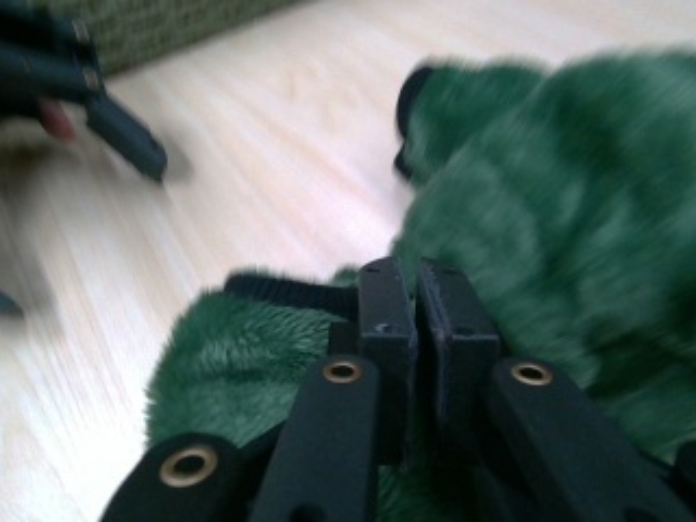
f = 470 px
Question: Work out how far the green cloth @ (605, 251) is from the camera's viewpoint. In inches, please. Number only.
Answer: 4.6

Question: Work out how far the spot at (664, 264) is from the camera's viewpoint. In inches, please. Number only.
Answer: 4.3

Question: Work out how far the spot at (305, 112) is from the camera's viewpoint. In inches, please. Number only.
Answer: 9.8

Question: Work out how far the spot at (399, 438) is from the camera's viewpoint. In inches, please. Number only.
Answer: 3.2

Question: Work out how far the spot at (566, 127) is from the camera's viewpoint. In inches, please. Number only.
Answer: 5.4

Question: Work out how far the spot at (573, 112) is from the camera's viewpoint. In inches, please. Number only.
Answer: 5.4

